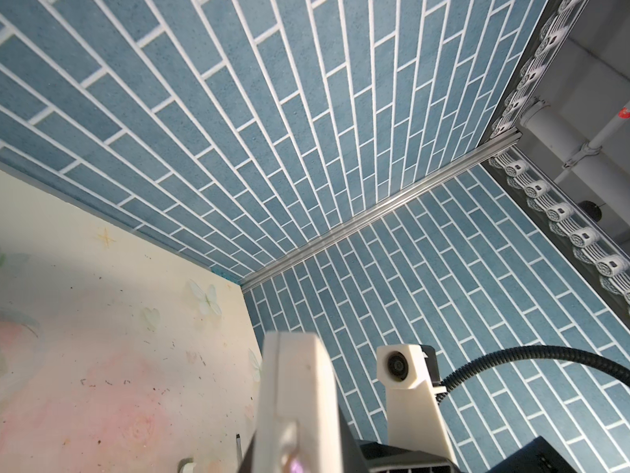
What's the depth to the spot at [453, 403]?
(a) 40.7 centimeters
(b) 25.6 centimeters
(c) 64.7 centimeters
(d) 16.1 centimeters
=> c
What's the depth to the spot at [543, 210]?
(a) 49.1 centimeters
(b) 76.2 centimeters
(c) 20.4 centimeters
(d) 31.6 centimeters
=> b
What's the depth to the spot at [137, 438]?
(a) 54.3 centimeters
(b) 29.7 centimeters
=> b
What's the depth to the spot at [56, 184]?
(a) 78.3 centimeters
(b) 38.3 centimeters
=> b
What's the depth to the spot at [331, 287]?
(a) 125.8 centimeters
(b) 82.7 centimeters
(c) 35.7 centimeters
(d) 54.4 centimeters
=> b
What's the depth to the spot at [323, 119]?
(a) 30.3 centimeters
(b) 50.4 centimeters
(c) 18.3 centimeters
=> b
